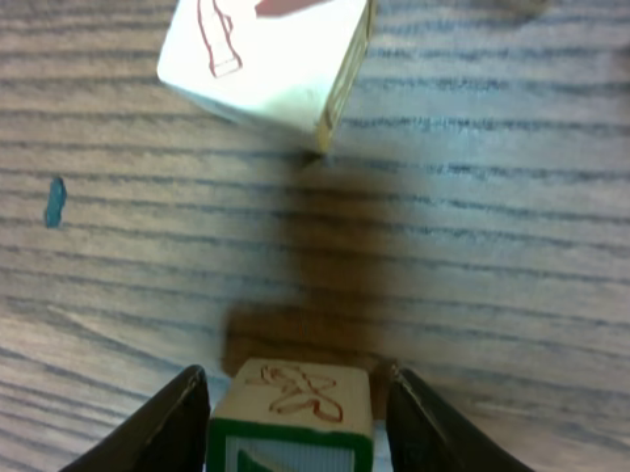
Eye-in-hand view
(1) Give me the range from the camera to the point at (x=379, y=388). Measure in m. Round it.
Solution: approximately 0.10 metres
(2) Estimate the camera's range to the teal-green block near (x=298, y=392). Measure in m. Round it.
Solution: approximately 0.09 metres
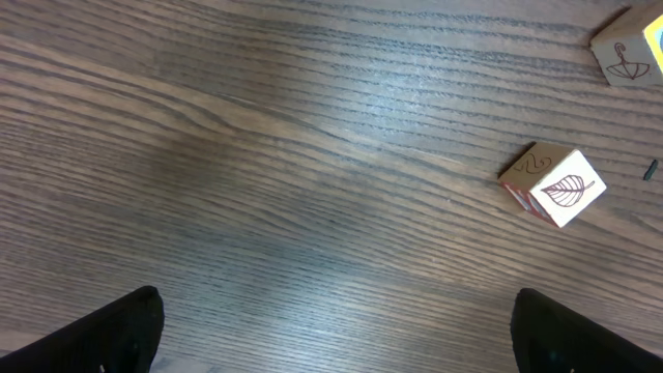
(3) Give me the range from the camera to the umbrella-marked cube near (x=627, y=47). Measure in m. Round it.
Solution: approximately 0.16 metres
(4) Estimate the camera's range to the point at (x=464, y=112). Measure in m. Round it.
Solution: approximately 0.18 metres
